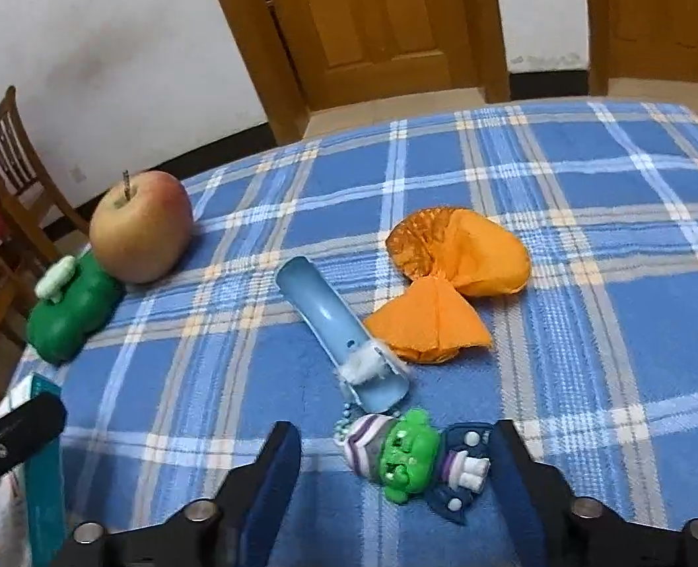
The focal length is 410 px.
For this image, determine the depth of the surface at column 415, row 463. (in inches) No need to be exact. ~4 inches
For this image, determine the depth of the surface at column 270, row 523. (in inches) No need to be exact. ~3 inches
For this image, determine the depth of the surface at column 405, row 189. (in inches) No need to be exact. ~9 inches
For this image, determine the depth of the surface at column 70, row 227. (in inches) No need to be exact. ~80 inches
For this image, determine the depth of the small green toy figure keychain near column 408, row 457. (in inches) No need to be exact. ~4 inches
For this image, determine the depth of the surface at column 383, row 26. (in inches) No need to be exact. ~59 inches
